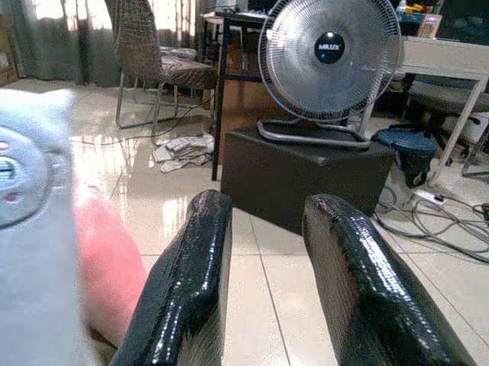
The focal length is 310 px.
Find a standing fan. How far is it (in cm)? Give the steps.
Position in the image: (328, 56)
Edges: (260, 73), (393, 74)
Span in the image = sqrt((393 - 260)**2 + (74 - 73)**2) = 133 px
Real span ~ 43.1 cm
Distance = focal length * real span / span in the image = 310 * 43.1 / 133 = 100.5 cm
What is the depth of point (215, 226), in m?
0.072
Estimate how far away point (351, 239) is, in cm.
6.8
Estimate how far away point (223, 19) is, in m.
1.102
